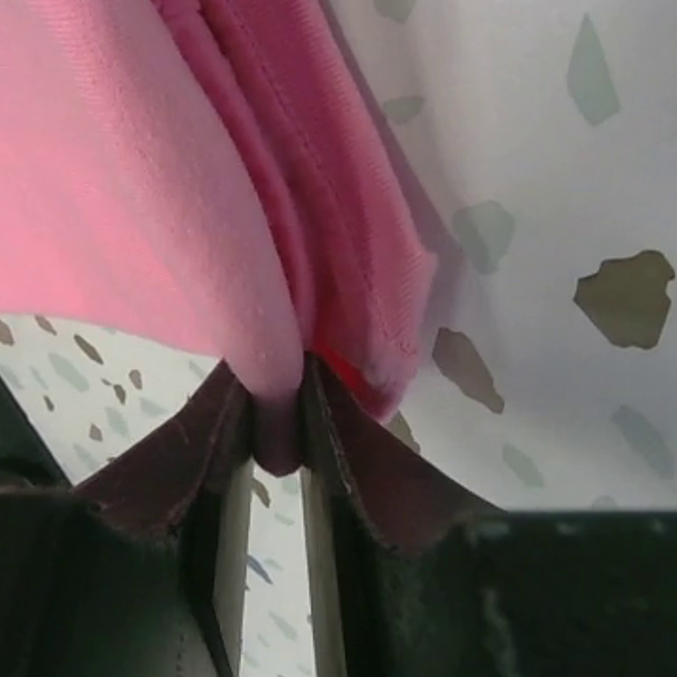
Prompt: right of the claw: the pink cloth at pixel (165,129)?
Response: Nope.

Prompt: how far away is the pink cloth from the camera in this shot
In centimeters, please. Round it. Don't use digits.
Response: Eleven centimetres.

